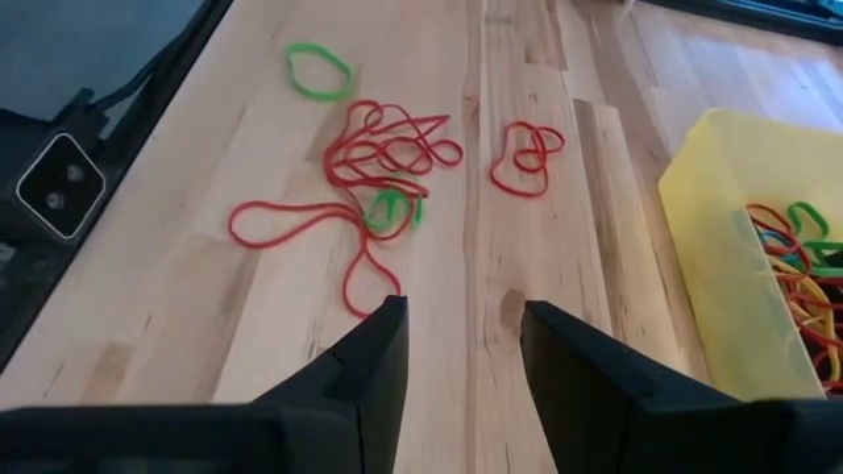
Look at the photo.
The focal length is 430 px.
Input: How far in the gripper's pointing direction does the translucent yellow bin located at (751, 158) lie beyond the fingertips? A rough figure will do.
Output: 24 centimeters
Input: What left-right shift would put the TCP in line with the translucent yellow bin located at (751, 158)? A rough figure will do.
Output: 24 centimeters right
